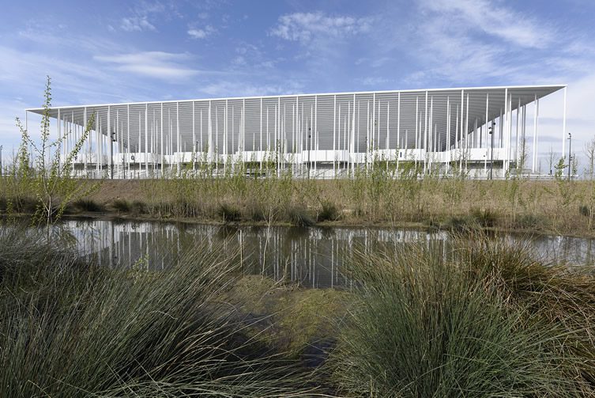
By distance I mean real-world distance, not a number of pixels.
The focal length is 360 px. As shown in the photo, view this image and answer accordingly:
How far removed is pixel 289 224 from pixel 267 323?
9.34 metres

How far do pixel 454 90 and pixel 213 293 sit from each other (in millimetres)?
32701

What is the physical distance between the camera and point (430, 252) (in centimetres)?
251

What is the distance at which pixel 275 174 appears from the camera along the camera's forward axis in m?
12.5

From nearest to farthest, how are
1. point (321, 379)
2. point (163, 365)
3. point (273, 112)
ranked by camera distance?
point (163, 365) → point (321, 379) → point (273, 112)

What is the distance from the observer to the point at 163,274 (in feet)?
7.74

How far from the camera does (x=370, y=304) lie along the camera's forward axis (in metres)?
2.28

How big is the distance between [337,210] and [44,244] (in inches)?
415

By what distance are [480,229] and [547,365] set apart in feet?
5.50

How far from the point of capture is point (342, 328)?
2.66 m

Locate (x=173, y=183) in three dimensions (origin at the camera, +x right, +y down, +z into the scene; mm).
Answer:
(-4973, -633, 14383)

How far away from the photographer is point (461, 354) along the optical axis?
1.83 m

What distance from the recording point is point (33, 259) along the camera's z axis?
3764 mm

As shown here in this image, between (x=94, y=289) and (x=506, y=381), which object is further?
(x=94, y=289)

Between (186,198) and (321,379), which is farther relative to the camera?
(186,198)

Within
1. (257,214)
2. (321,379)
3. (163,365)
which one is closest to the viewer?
(163,365)

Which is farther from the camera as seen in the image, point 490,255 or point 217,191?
point 217,191

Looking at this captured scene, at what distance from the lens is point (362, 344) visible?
2.17 metres

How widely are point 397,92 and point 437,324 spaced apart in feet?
104

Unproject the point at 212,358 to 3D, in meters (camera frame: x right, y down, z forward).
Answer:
(-0.50, 0.94, 2.12)

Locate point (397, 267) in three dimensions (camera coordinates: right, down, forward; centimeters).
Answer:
(70, 48, 250)

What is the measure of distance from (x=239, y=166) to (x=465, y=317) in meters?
11.5

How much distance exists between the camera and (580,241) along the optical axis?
8.83 metres
